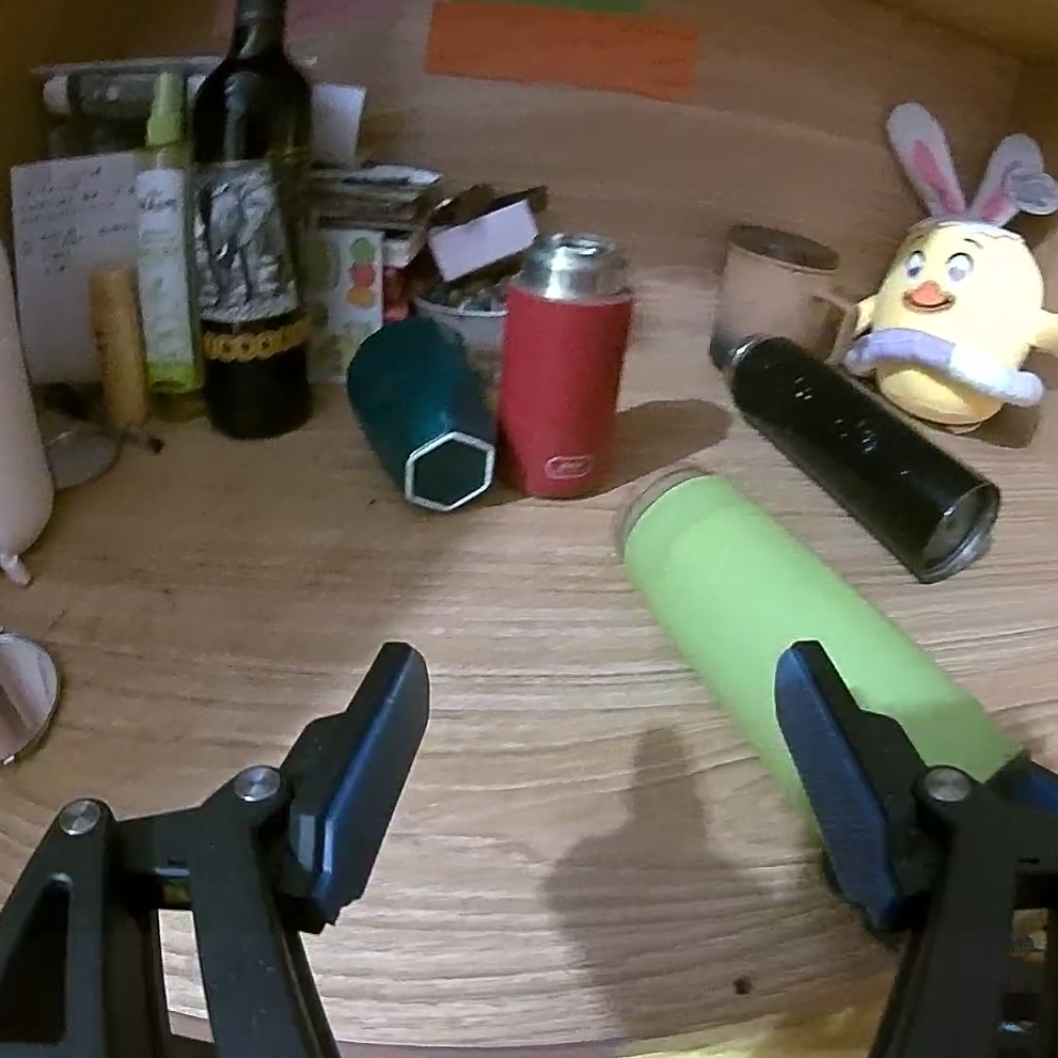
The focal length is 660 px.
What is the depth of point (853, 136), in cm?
48.0
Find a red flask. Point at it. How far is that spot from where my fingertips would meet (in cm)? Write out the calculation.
Where the fingertips would meet: pixel (600, 662), depth ≈ 13.1 cm
Red flask: pixel (571, 305), depth ≈ 28.2 cm
Ahead = object depth - fingertip depth = 28.2 - 13.1 = 15.1 cm
Right of the fingertips ≈ -1.3 cm
Down from the fingertips ≈ -11.7 cm
Distance = √(ahead² + right² + down²) = √(15.1² + (-1.3)² + (-11.7)²) = 19.1 cm
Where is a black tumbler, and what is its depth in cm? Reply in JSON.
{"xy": [927, 507], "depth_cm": 29.6}
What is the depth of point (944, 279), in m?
0.45
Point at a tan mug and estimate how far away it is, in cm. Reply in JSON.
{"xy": [778, 281], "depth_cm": 45.7}
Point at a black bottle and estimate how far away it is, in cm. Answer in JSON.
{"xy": [251, 103], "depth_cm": 25.2}
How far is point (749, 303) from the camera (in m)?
0.48
